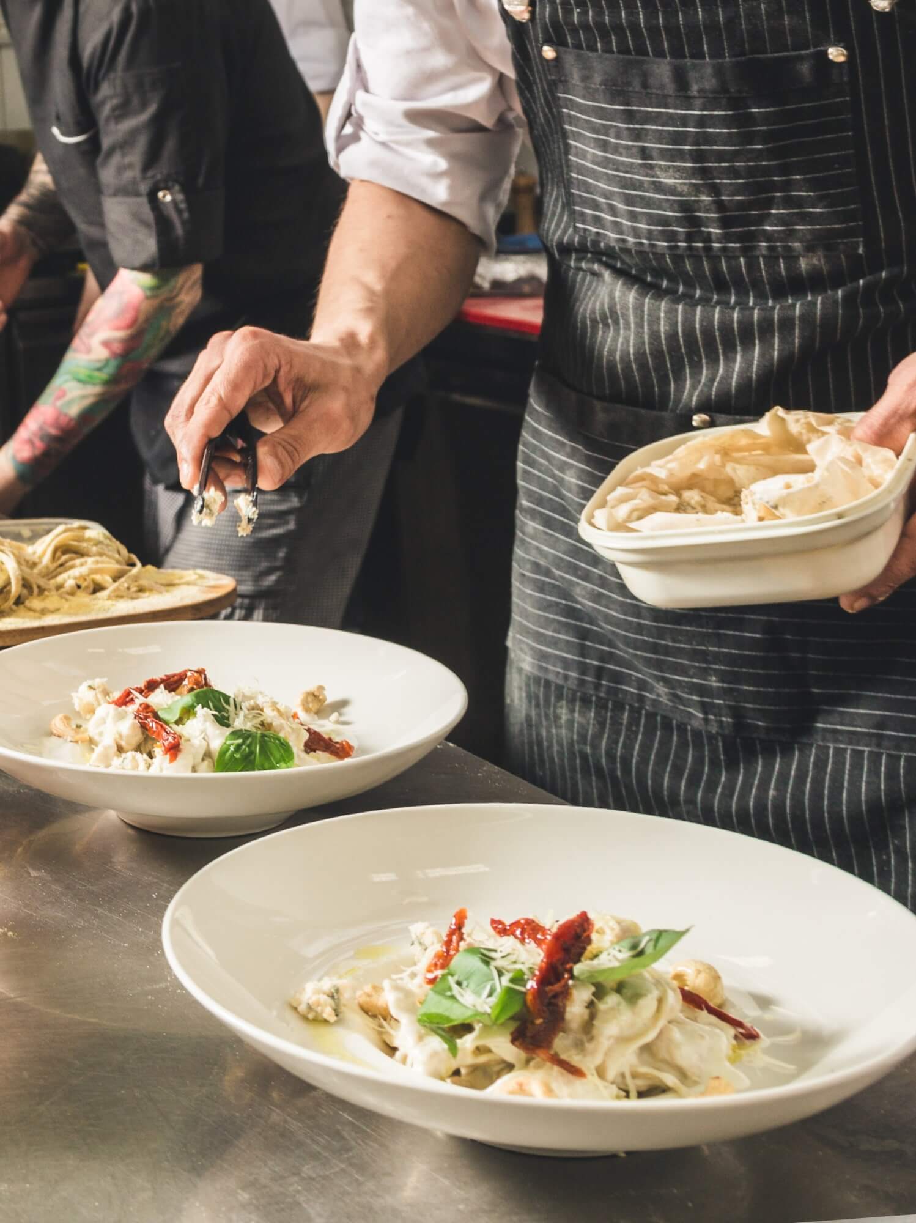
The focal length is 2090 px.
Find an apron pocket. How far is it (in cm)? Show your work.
Location: (710, 151)
Endpoints: (564, 134), (855, 169)
Size in pixels = √((855 - 564)² + (169 - 134)²) = 293 px
Real size ≈ 18.5 cm
Depth = focal length × real size / size in pixels = 2090 × 18.5 / 293 = 132.0 cm
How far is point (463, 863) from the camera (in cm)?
107.4
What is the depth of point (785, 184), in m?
1.302
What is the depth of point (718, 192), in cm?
132.5
